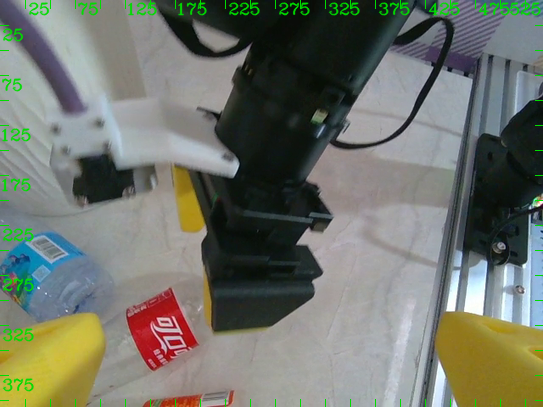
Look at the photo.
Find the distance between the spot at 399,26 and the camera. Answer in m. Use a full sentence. Seen from the camera, the spot at 399,26 lies at a depth of 0.136m.
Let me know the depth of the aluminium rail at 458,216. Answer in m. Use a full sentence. The aluminium rail at 458,216 has a depth from the camera of 0.428m.
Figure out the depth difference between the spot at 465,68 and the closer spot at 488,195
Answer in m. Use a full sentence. Along the viewing axis, the spot at 465,68 lies beyond the spot at 488,195 by 0.199m.
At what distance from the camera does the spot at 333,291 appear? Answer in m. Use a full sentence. Relative to the camera, the spot at 333,291 sits at a depth of 0.371m.
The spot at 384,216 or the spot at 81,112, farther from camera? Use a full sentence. Between the spot at 384,216 and the spot at 81,112, the object deeper in the scene is the spot at 384,216.
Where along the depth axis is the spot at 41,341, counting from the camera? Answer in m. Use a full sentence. In camera coordinates, the spot at 41,341 has a depth of 0.072m.
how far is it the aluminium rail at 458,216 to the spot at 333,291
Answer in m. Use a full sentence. The straight-line distance between the aluminium rail at 458,216 and the spot at 333,291 is 0.200m.
